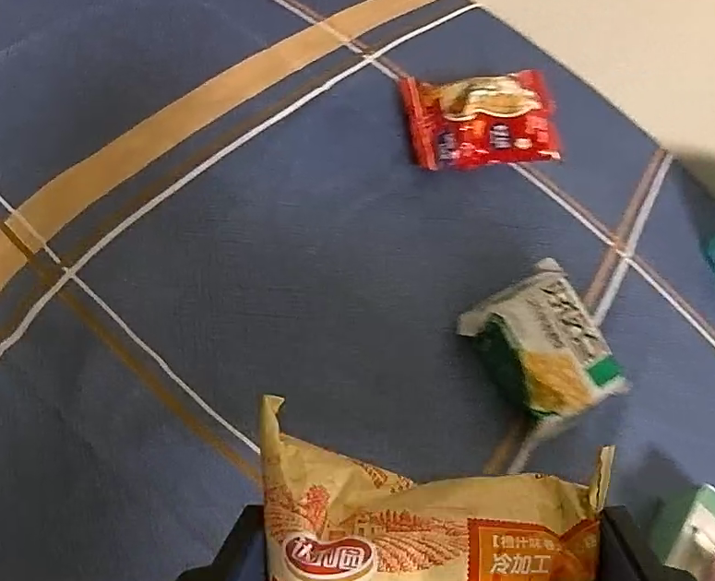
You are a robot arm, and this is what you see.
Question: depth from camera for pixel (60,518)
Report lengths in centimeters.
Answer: Its depth is about 17.1cm.

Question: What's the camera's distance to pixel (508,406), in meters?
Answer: The depth is 0.246m.

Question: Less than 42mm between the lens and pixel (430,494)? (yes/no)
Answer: No

